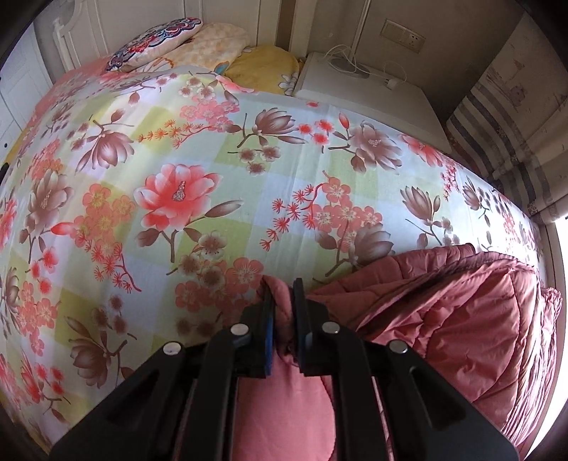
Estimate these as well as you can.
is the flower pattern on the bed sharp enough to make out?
yes, the flowers and leaves on the bed show up clearly.
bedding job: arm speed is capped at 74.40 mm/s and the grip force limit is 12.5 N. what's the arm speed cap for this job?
the arm speed is capped at 74.40 mm/s.
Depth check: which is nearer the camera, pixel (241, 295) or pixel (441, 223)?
Pixel (241, 295)
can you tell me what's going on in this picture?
a black gripper is holding a bunched-up pink quilted fabric over a bed with a floral sheet, with pillows and a white bedside surface at the far side.
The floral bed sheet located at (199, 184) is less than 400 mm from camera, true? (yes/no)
Yes
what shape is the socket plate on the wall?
a rectangle
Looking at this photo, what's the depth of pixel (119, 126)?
170 mm
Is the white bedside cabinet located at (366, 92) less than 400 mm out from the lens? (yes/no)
No
